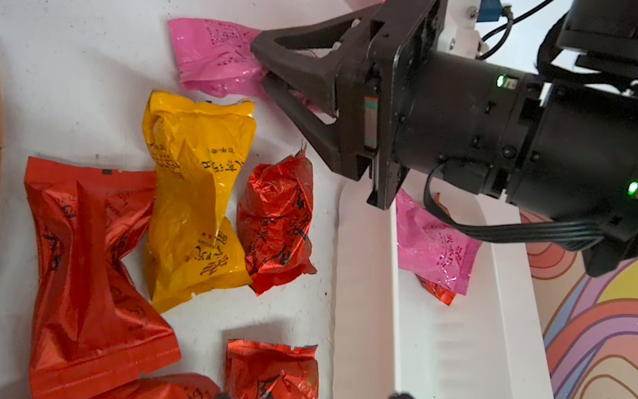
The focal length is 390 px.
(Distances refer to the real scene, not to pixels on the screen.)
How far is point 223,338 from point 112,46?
170mm

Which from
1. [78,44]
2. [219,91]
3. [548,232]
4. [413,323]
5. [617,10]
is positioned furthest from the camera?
[413,323]

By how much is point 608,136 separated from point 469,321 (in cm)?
26.0

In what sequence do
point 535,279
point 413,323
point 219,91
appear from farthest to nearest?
point 535,279 → point 413,323 → point 219,91

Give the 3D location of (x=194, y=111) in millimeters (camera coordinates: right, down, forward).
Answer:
(-60, -40, 186)

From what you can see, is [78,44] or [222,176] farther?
[78,44]

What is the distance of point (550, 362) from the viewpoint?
639 mm

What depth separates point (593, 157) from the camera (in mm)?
162

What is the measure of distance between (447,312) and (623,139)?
26.9 centimetres

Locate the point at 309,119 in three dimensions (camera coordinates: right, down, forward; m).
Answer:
(-0.006, -0.043, 0.226)

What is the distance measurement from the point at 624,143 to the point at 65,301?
0.231 metres

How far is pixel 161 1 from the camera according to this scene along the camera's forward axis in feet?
0.835

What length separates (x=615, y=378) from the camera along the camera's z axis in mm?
576

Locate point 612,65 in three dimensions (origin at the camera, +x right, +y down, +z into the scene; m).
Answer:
(0.113, -0.049, 0.153)

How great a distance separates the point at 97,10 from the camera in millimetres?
220

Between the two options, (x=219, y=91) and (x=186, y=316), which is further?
(x=219, y=91)

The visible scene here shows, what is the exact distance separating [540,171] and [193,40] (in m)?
0.210

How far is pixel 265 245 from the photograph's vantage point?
0.229 m

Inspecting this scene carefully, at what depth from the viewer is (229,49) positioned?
0.248 metres

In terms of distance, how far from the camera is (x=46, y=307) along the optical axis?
0.154m

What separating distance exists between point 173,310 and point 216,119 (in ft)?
0.320

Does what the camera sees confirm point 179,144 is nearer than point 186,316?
Yes

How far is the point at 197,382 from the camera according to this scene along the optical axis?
0.174 meters
